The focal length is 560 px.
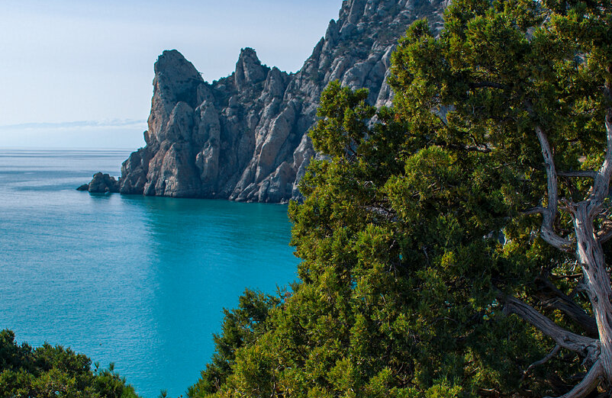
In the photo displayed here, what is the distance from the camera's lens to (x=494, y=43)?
439 inches

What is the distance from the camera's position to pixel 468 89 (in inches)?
470

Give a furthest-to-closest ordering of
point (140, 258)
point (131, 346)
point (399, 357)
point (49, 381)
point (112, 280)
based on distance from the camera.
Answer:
point (140, 258), point (112, 280), point (131, 346), point (49, 381), point (399, 357)

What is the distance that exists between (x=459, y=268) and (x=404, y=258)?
1.11 metres

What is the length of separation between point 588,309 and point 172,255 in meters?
55.8

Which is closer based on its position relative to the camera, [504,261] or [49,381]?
[504,261]

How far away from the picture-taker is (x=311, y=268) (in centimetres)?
1233

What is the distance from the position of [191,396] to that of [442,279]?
478 inches

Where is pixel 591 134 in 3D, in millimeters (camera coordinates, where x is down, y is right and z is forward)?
(-1521, 6748, 13127)

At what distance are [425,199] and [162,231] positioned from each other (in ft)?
238

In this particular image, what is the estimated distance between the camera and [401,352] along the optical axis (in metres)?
10.2

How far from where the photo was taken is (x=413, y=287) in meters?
10.6

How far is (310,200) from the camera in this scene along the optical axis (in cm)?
1280

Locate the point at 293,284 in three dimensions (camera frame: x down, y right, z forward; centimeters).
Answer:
(261, -38, 1686)

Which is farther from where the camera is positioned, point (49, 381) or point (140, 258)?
point (140, 258)

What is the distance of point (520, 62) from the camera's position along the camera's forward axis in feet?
37.4

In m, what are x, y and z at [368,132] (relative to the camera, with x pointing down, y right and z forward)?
(-1.52, 1.43, 12.78)

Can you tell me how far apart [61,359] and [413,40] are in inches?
519

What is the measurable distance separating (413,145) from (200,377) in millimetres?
25478

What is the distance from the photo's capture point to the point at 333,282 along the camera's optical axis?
35.0 feet

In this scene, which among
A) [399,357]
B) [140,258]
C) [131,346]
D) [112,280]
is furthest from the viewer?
[140,258]

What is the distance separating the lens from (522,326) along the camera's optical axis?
1119 centimetres

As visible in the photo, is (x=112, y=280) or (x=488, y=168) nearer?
(x=488, y=168)
